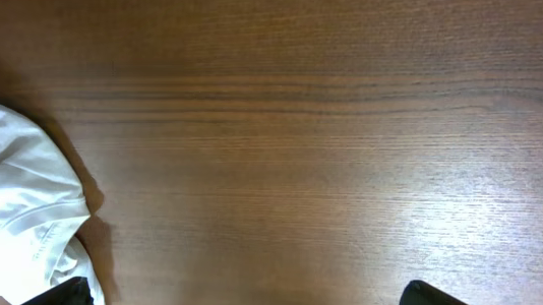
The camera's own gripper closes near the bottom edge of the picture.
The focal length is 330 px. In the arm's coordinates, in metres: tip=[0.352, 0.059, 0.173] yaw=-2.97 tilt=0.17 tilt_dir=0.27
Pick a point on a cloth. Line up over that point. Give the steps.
Cloth: at (6, 211)
Going straight down, the gripper lands at: (286, 119)
Offset right in the image ~ -0.250 m
Offset up in the image ~ -0.089 m
Image right, in the arm's axes = (cos(yaw), sin(yaw)) = (cos(-2.97), sin(-2.97)) = (-0.985, -0.171)
Image up, in the arm's axes = (-sin(yaw), cos(yaw)) = (0.171, -0.985)
Move = offset right * image right + offset up * image up = -0.250 * (-0.985, -0.171) + (-0.089) * (0.171, -0.985) = (0.231, 0.130) m
Target = tip + move = (0.352, 0.059) + (0.231, 0.130) = (0.583, 0.189) m
Distance to move = sqrt(0.231**2 + 0.130**2) = 0.265 m
Lined up already (within 0.02 m)? 0.265 >= 0.02, so no
